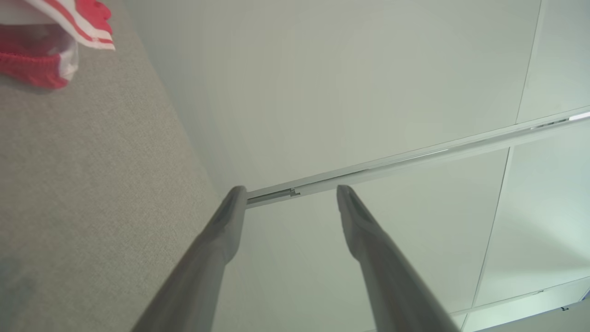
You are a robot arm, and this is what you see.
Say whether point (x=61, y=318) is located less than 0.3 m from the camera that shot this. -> Yes
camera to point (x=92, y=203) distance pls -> 0.165 m
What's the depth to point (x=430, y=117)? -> 0.668 m
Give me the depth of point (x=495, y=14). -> 0.533 m
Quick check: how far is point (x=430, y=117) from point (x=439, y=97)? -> 0.058 m
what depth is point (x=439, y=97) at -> 0.639 m
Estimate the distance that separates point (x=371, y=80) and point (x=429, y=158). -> 0.327 m
